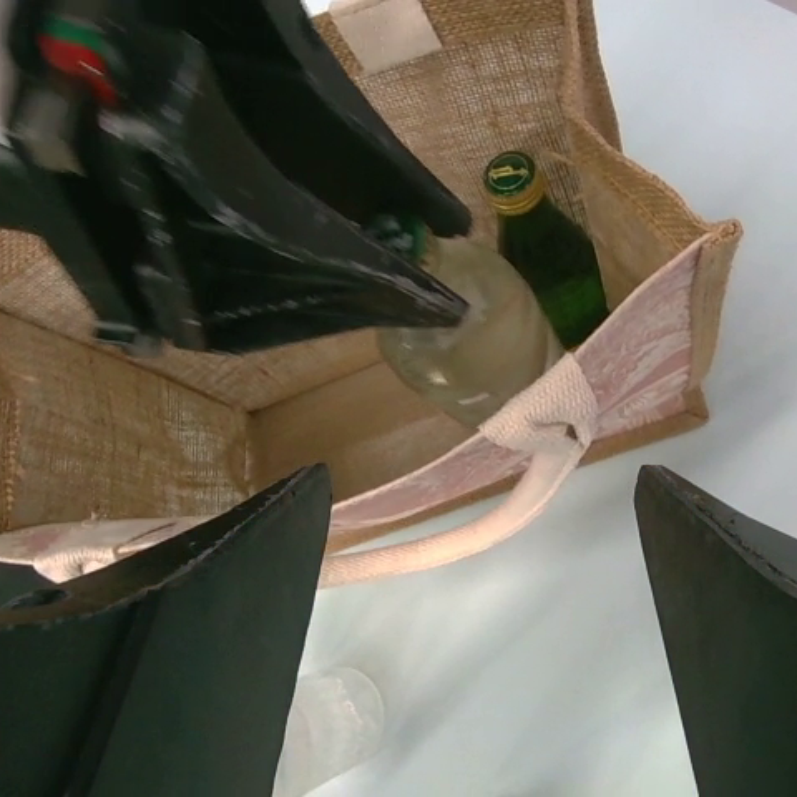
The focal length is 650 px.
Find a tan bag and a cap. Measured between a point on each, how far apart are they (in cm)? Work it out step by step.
Tan bag: at (78, 440), depth ≈ 31.7 cm
Cap: at (515, 183), depth ≈ 30.1 cm
Gap across the image ≈ 24.6 cm
Depth gap = 31.7 − 30.1 = 1.6 cm
Distance = √(gap across the image² + depth gap²) = √(24.6² + 1.6²) = 24.7 cm
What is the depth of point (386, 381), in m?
0.500
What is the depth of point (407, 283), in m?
0.190
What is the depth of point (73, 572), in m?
0.235
